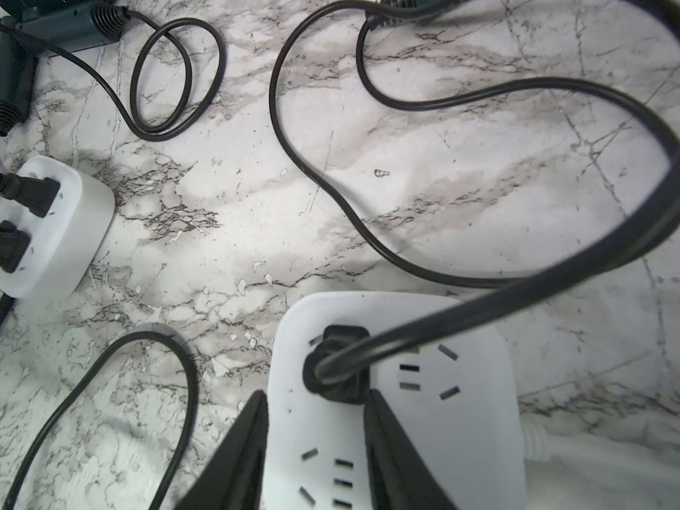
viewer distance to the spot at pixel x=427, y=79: 7.1 in
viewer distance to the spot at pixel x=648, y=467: 4.7 in
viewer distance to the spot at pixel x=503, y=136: 6.3 in
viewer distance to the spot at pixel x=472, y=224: 6.1 in
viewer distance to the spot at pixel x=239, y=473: 2.5 in
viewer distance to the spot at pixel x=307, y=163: 7.4 in
